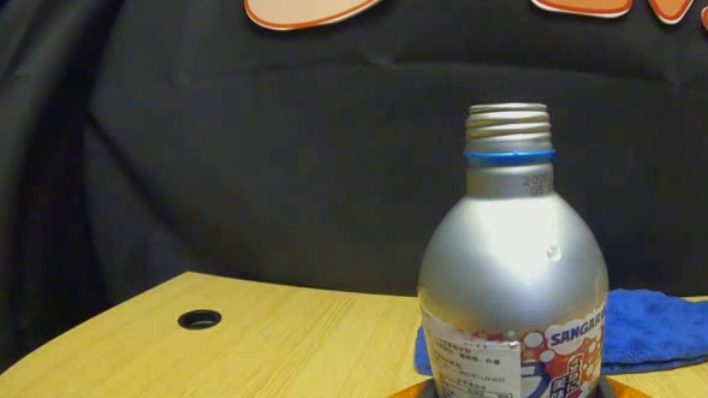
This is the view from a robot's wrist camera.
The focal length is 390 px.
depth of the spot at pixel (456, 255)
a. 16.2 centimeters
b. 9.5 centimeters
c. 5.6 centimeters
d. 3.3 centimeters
b. 9.5 centimeters
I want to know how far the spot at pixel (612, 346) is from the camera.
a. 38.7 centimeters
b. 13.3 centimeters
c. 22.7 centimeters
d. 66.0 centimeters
c. 22.7 centimeters
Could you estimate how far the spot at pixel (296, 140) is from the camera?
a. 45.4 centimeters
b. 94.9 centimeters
a. 45.4 centimeters
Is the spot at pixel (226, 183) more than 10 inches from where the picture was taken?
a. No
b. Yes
b. Yes
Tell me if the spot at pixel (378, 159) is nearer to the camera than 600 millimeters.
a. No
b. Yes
b. Yes
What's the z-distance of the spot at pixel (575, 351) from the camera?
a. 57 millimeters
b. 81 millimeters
b. 81 millimeters
